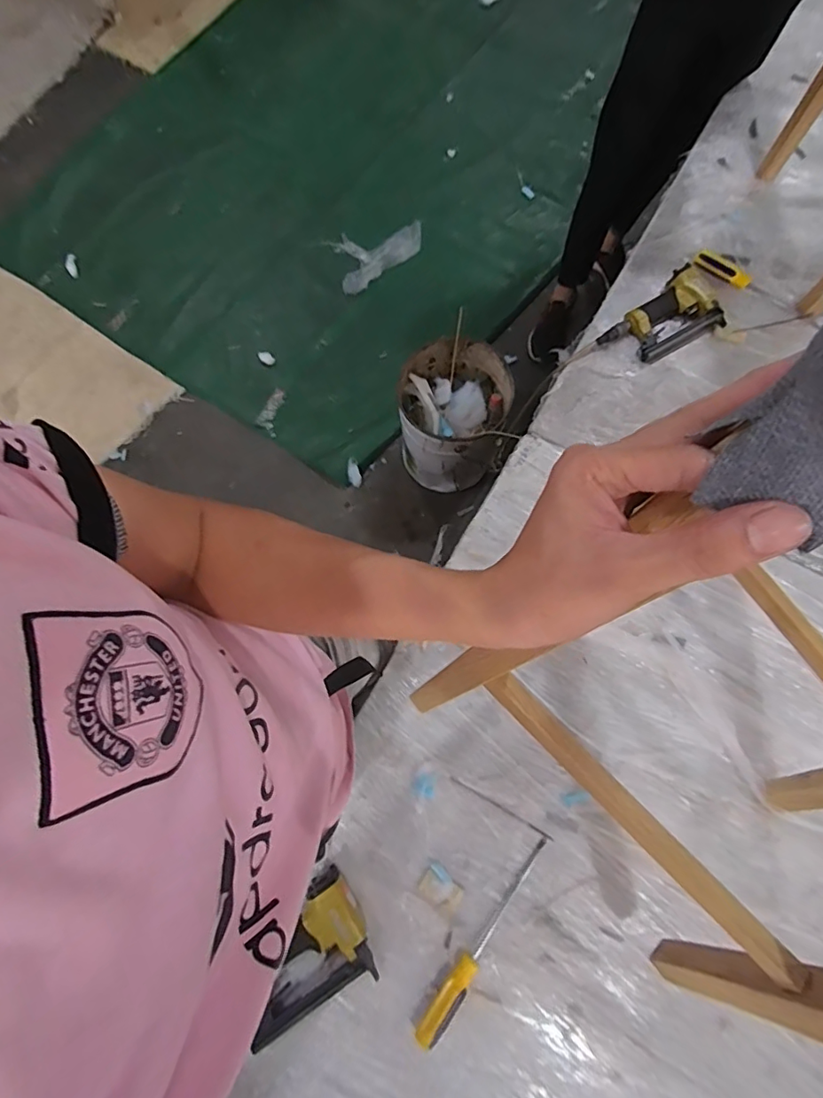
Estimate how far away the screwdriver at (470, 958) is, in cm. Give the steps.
Opposite edges: (543, 835), (419, 1047)
Physical size parallel to the image plane ≈ 33.0 cm
Size in the image = √((543 - 419)² + (1047 - 835)²) = 246 px
Focal length ≈ 520 px
Distance = focal length · physical size / size in the image = 520 · 33.0 / 246 = 69.8 cm
